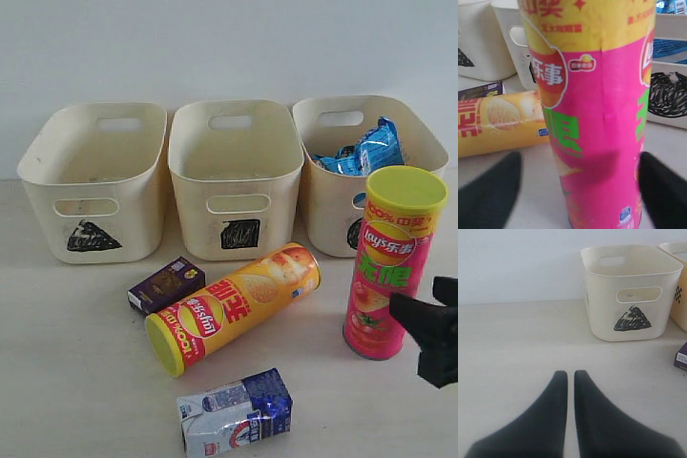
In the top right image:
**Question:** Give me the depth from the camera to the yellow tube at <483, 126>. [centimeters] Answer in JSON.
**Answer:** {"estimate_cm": 26.2}

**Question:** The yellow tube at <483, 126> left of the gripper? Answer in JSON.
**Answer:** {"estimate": true}

